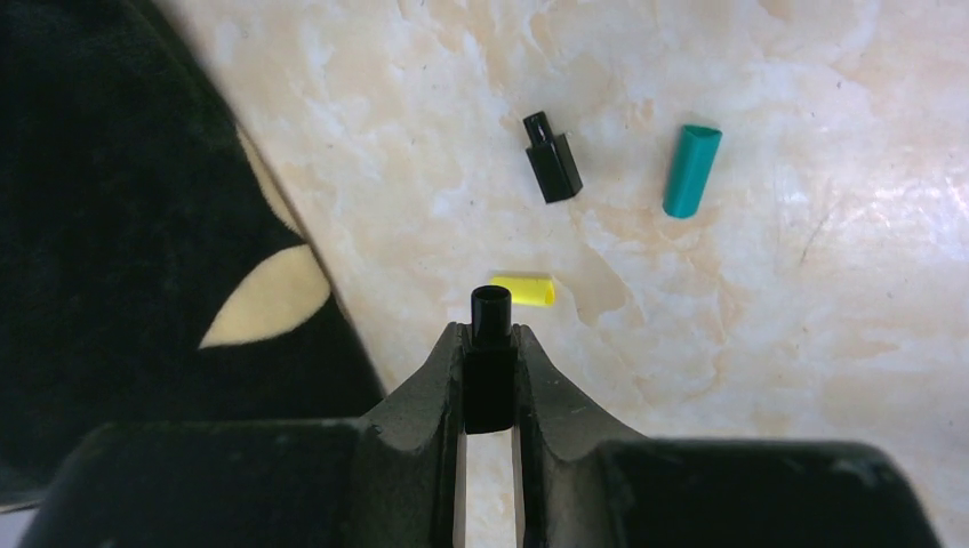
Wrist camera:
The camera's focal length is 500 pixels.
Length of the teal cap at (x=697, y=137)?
31 mm
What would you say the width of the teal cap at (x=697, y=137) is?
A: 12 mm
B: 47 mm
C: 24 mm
A
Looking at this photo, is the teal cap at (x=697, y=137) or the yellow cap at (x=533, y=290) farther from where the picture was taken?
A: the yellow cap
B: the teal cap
A
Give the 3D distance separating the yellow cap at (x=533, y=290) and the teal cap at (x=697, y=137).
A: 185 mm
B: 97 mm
B
